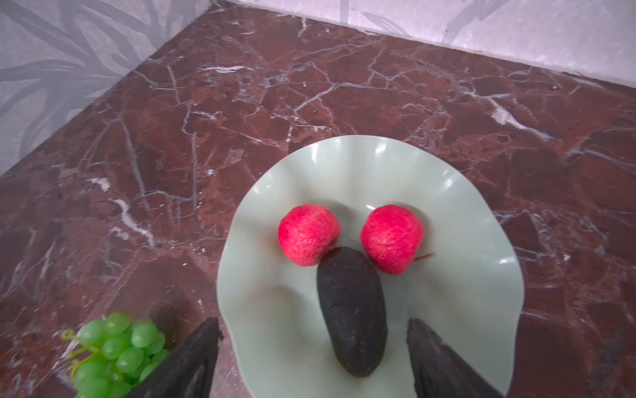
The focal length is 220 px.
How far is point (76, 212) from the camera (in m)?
0.34
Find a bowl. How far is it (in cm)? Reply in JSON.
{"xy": [460, 289], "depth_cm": 17.9}
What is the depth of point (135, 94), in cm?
45.1
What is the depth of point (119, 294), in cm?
26.7
